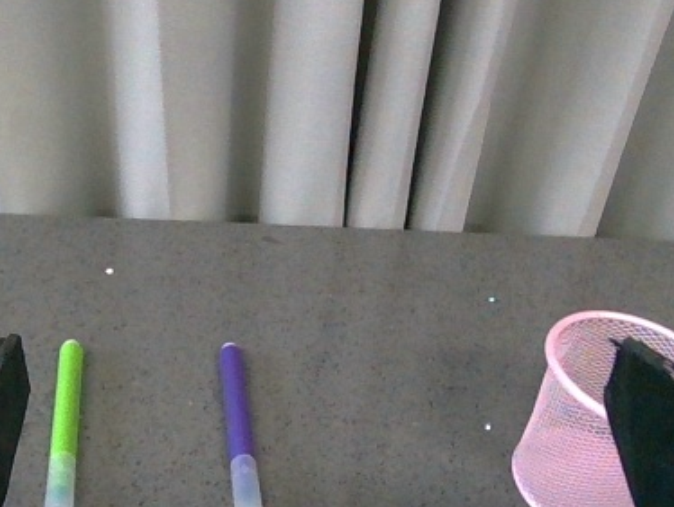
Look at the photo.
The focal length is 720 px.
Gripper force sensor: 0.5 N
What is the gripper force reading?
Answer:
The gripper force reading is 0.5 N.
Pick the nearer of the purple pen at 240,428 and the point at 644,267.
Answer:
The purple pen at 240,428.
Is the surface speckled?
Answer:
Yes, the surface is speckled.
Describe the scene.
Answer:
A green pen and a purple pen lie on a dark grey speckled surface, with a pink mesh cup to the right. Pale grey curtains hang behind the surface. Dark gripper fingers show at the left and right edges.
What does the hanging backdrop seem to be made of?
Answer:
Fabric
